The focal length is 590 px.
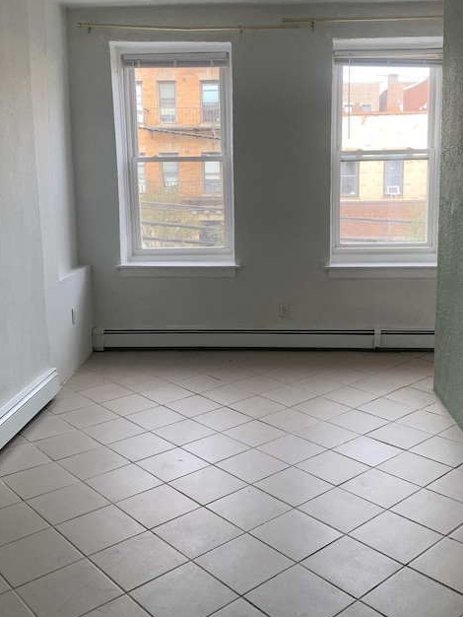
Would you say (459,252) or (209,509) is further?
(459,252)

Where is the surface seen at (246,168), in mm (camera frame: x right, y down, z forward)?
(112, -1023, 4215)

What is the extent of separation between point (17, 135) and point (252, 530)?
7.48 ft

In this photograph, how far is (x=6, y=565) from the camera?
211cm

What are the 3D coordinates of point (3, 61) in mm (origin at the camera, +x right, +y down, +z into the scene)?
(-1140, -1236, 2904)

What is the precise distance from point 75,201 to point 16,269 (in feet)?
4.40

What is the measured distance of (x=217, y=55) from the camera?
4.23 m

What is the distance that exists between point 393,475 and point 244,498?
68cm

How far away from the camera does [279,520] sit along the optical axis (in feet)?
7.59

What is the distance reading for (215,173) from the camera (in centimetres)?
443

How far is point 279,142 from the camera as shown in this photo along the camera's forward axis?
416 cm

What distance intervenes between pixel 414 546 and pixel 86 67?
3.66 metres

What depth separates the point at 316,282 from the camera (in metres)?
4.36

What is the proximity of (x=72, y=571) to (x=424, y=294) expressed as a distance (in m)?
3.13

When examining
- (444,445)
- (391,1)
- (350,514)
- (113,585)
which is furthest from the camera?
(391,1)

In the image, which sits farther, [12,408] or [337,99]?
[337,99]

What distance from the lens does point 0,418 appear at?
2.90 m

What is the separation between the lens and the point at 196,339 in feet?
14.8

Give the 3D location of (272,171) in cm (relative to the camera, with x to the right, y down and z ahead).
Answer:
(30, -100, 421)

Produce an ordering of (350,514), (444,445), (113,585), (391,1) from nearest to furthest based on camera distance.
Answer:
(113,585), (350,514), (444,445), (391,1)

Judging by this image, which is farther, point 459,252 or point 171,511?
point 459,252

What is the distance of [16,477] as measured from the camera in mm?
2698

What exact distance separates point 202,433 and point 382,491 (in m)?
1.00
